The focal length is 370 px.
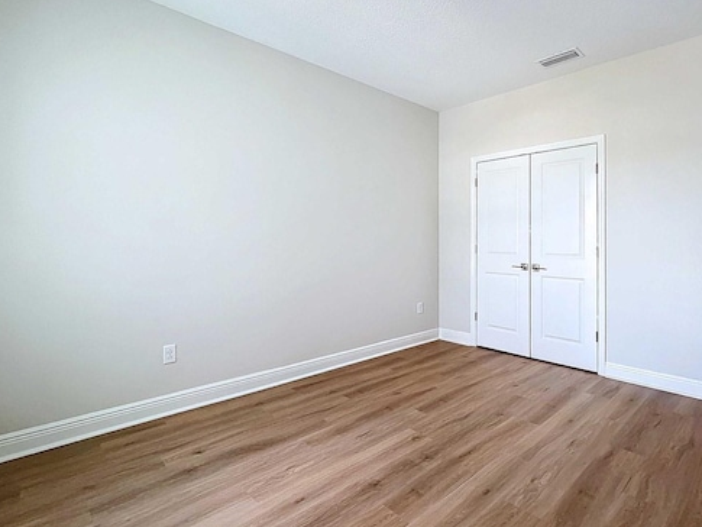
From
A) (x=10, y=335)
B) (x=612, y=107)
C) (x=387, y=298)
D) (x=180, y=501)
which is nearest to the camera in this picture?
(x=180, y=501)

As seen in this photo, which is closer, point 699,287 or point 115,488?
point 115,488

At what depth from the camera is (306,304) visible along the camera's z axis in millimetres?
3455

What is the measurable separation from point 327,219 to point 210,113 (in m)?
1.29

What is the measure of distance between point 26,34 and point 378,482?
314 cm

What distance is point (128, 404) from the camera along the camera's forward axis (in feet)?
8.80

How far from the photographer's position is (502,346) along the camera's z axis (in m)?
4.01

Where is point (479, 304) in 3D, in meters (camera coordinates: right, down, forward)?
(1.51, 0.47, 4.22)

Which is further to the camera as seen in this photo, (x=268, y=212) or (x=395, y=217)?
(x=395, y=217)

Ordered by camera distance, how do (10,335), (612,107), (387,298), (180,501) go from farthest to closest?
(387,298) > (612,107) > (10,335) > (180,501)

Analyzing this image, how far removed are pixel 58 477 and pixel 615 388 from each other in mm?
3779

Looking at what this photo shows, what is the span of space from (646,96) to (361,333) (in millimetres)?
3364

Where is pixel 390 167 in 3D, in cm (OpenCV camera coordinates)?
(45, -108, 406)

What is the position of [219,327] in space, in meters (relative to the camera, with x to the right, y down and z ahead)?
(-0.98, 0.48, 3.00)

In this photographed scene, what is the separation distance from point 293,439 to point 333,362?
1.28m

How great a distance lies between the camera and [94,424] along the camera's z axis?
101 inches

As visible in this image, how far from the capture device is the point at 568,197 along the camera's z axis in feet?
11.1

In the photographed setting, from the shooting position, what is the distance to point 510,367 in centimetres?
354

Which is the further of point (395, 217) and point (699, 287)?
point (395, 217)

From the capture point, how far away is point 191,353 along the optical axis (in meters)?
2.90

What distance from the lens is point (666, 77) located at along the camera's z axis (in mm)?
2737

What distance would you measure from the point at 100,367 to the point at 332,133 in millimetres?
2556

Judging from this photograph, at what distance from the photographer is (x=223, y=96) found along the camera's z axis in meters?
2.94
